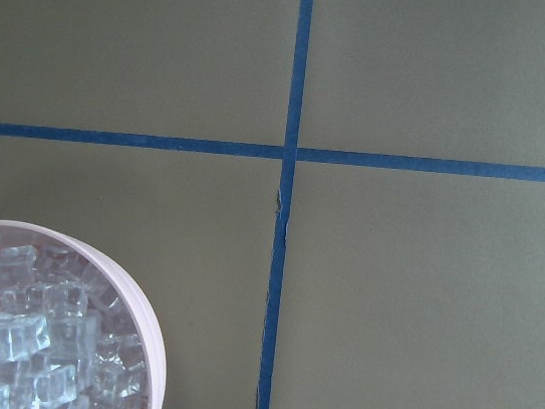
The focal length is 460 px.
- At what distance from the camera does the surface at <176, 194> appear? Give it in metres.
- 0.370 meters
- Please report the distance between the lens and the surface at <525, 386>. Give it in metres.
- 0.327 meters
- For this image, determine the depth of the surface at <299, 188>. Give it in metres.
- 0.357 meters
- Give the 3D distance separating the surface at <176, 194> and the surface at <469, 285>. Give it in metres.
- 0.233 meters
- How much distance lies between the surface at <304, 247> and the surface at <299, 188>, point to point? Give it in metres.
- 0.046 meters
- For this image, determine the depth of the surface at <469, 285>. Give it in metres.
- 0.336 meters
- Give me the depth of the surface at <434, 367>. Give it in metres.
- 0.336 meters
